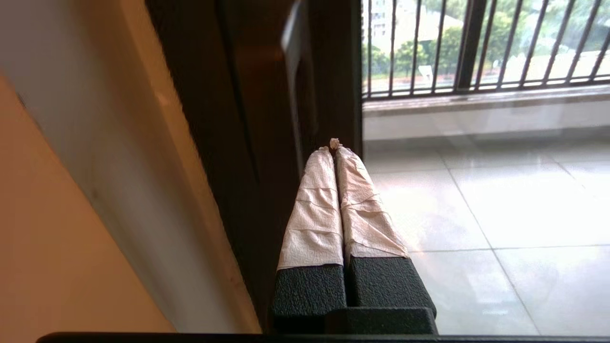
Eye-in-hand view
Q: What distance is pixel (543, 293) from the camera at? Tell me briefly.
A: Pixel (543, 293) appears at a camera distance of 1058mm.
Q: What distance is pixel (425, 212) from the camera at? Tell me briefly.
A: Pixel (425, 212) appears at a camera distance of 1399mm.
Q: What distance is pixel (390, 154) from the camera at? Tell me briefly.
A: Pixel (390, 154) appears at a camera distance of 1738mm.
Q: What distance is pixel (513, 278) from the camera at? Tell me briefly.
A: Pixel (513, 278) appears at a camera distance of 1111mm.
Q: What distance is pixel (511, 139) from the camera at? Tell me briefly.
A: Pixel (511, 139) appears at a camera distance of 1708mm.
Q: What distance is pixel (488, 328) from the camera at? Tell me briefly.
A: Pixel (488, 328) appears at a camera distance of 985mm.
